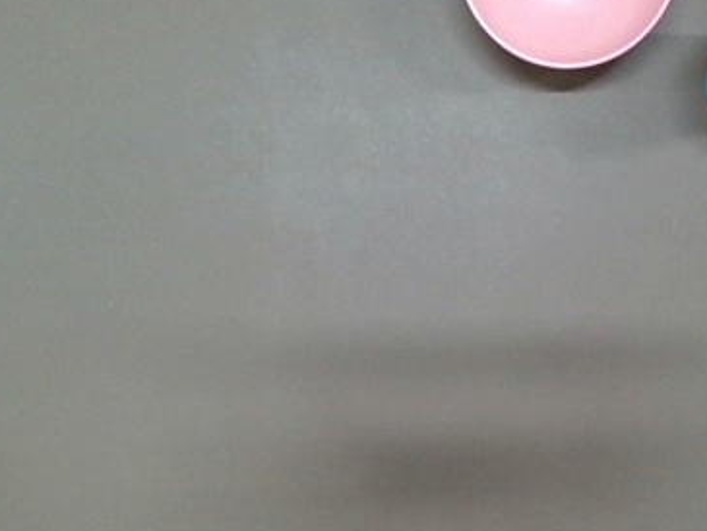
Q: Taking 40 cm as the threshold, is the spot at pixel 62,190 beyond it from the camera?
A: yep
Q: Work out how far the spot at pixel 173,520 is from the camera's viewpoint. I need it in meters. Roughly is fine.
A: about 0.57 m
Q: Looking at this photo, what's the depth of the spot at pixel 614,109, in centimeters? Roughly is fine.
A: about 51 cm
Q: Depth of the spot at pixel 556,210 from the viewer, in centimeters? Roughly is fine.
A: about 51 cm
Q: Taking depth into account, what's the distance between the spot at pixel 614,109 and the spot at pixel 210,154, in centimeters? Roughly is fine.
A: about 28 cm
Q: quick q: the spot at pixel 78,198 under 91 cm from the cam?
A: yep
